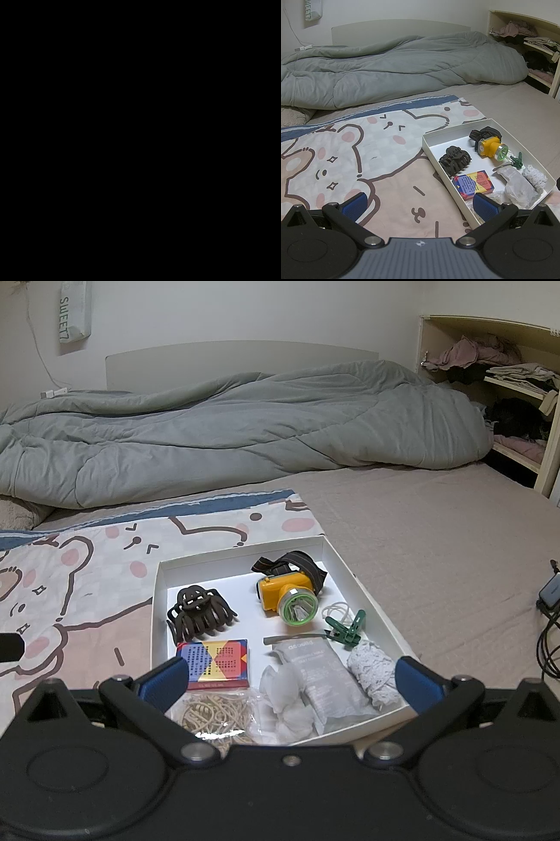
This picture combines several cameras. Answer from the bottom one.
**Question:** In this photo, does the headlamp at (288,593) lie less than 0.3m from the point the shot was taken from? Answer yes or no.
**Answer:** no

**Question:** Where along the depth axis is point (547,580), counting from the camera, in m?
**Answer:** about 0.495m

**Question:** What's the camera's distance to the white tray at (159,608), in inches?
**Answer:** about 15.9in

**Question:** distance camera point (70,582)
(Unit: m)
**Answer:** about 0.486m

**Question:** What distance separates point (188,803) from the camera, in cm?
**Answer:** about 3.9cm

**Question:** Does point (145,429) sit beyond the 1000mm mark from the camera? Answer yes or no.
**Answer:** no

